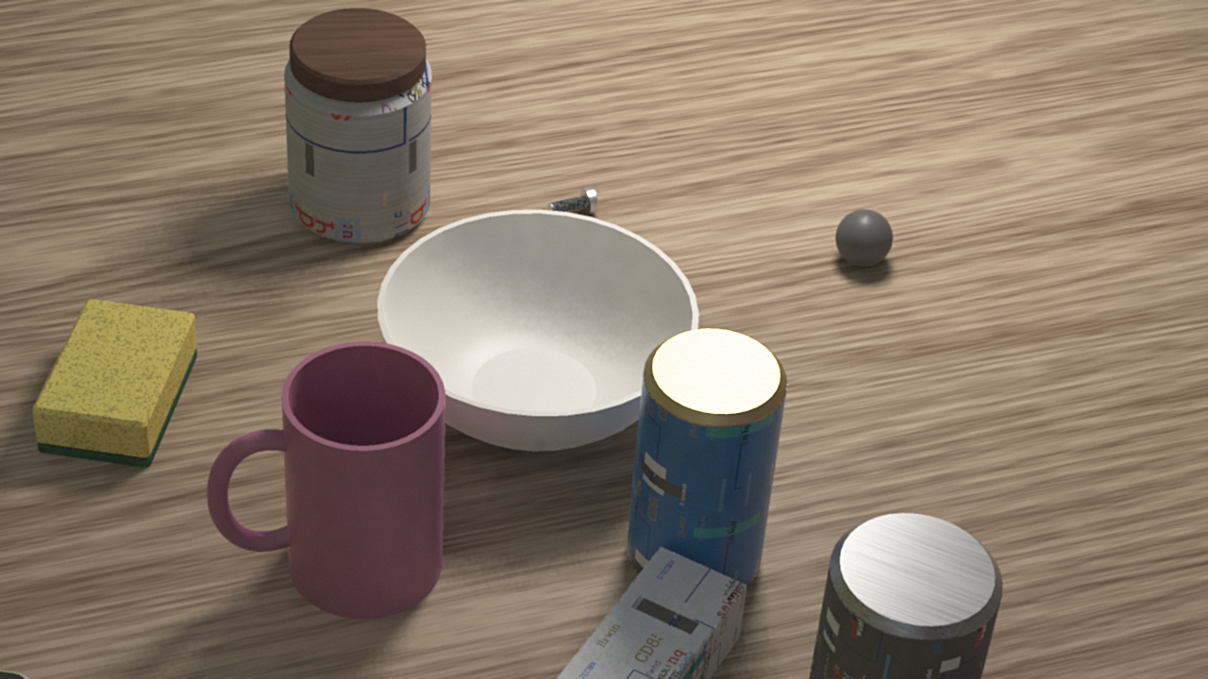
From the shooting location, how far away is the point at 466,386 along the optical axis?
1204 millimetres

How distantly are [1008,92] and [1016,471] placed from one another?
35.1cm

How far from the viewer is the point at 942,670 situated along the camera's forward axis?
0.965 metres

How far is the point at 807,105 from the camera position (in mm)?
1429

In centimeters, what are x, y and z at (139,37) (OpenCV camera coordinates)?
(-29.2, -19.0, 144.2)

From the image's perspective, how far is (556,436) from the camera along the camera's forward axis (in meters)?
1.124

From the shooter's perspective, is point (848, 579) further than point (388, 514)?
No

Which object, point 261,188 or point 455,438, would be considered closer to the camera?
point 455,438

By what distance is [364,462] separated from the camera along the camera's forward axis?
3.333 ft

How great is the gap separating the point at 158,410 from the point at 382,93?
0.701ft

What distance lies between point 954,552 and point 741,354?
0.463 ft

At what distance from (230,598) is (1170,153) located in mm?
662

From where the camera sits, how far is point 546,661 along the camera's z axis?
1069 mm

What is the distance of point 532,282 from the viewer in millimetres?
1243

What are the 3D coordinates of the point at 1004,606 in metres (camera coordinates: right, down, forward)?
(0.194, 0.130, 1.113)

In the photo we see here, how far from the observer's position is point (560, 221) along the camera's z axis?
1.232 metres

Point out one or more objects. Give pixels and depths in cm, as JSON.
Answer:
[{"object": "can", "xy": [707, 452], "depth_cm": 103.5}, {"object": "ball", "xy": [864, 238], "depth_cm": 128.6}]
